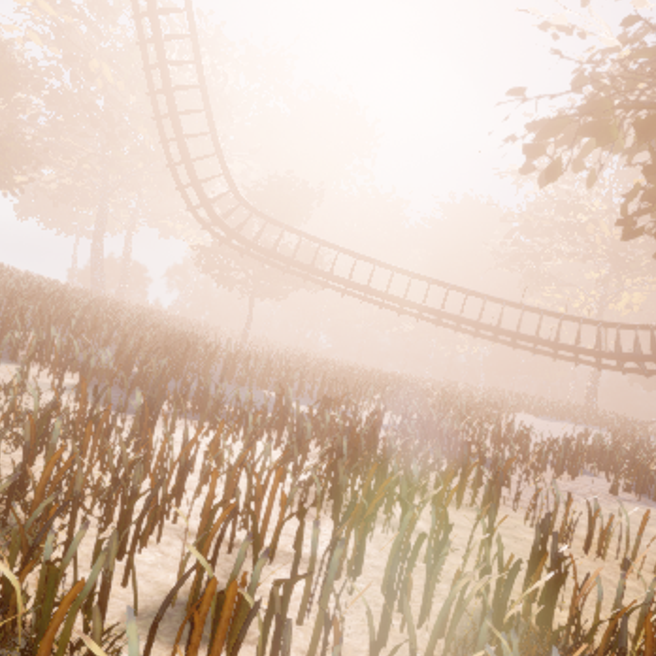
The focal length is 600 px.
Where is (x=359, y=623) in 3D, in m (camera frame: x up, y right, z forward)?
(-3.06, 0.36, 6.16)

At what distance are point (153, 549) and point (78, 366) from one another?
35.7ft

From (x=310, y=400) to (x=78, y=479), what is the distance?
635 inches

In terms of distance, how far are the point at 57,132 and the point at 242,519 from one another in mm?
43593

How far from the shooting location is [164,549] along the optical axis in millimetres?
7221

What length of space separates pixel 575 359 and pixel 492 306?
52261 millimetres

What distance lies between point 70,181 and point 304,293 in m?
25.5

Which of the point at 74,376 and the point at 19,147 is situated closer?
the point at 74,376

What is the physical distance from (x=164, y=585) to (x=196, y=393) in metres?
9.63

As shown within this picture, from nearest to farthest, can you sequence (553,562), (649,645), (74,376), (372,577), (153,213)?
(649,645) → (553,562) → (372,577) → (74,376) → (153,213)

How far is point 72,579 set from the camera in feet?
20.3

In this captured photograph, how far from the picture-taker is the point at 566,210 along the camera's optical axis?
3846 centimetres

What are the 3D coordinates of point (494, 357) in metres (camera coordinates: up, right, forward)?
(-3.61, 20.58, 70.76)

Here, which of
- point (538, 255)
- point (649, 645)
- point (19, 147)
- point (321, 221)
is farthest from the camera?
point (321, 221)

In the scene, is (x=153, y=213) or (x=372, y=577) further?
(x=153, y=213)

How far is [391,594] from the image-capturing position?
5.53m

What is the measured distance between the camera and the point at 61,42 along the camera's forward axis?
42.0 meters

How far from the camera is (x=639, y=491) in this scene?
52.5 ft

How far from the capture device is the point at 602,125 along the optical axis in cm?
1009

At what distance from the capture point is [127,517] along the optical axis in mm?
6729

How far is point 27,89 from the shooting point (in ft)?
150

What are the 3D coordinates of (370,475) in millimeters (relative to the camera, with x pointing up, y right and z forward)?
(-2231, 699, 8978)
